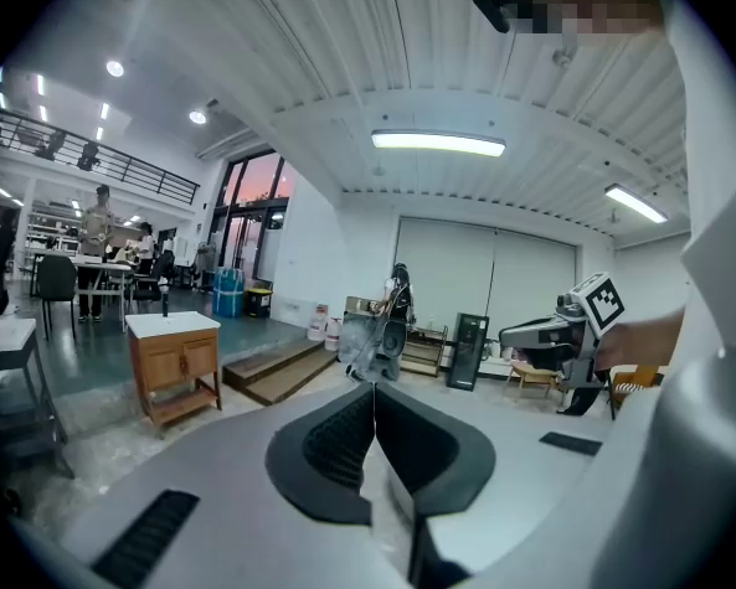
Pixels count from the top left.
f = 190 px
(1) When you look at this picture and think about how far things are from the camera, which would you say is nearer, the point at x=315, y=313 or the point at x=258, y=285?
Solution: The point at x=315, y=313.
(2) What distance is the point at x=425, y=361 from the camera at? [metres] No need to be exact.
Solution: The depth is 2.9 m.
(3) What is the direct line distance between the point at x=436, y=336 and the point at x=425, y=361? [metres] No need to be exact.
Solution: Roughly 0.5 m.
(4) Distance of the point at x=438, y=284 relative to the point at x=258, y=285? [metres] No need to be exact.
Solution: 3.8 m or so.
(5) From the camera, how far is the point at x=437, y=258? [metres] No need to be exact.
Solution: 3.2 m from the camera.
(6) What is the true 3D distance from the point at x=431, y=325 to the point at x=437, y=258? [metres] No need to be exact.
Solution: It's about 1.2 m.
(7) The point at x=438, y=284 — depth? [metres] No need to be exact.
Solution: 3.2 m.
